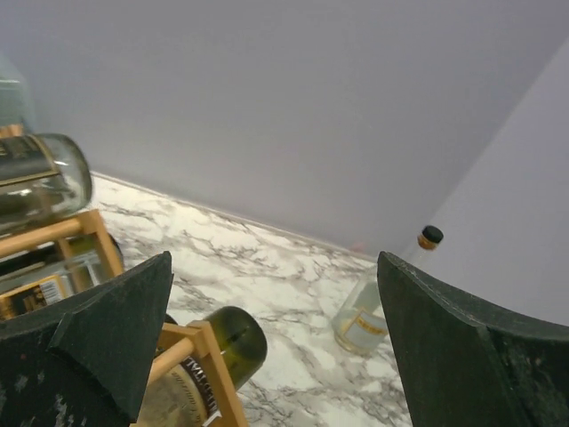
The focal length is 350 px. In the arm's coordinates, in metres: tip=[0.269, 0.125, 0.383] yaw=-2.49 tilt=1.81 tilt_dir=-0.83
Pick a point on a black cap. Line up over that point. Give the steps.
Black cap: pixel (431, 233)
Spot straight below the gripper: below the image
Error right in the image: about 0.255 m
Error up in the image: about 0.266 m
Image right, in the arm's axes = (cos(yaw), sin(yaw)) = (cos(-2.49), sin(-2.49)) = (-0.795, -0.606)
Image up, in the arm's axes = (-sin(yaw), cos(yaw)) = (0.606, -0.795)
Move = error right * image right + error up * image up = 0.255 * (-0.795, -0.606) + 0.266 * (0.606, -0.795) = (-0.042, -0.366) m
New position = tip + move = (0.269, 0.125) + (-0.042, -0.366) = (0.227, -0.241) m
Distance to move = sqrt((-0.042)^2 + (-0.366)^2) = 0.368 m
Lined up already (within 0.02 m)? 0.368 >= 0.02, so no
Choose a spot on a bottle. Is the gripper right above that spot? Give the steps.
Bottle: pixel (358, 325)
Spot straight below the gripper: below the image
Error right in the image: about 0.229 m
Error up in the image: about 0.242 m
Image right, in the arm's axes = (cos(yaw), sin(yaw)) = (cos(-2.49), sin(-2.49)) = (-0.795, -0.606)
Image up, in the arm's axes = (-sin(yaw), cos(yaw)) = (0.606, -0.795)
Move = error right * image right + error up * image up = 0.229 * (-0.795, -0.606) + 0.242 * (0.606, -0.795) = (-0.035, -0.331) m
New position = tip + move = (0.269, 0.125) + (-0.035, -0.331) = (0.234, -0.206) m
Distance to move = sqrt((-0.035)^2 + (-0.331)^2) = 0.333 m
Lined up (within 0.02 m)? 0.333 >= 0.02, so no
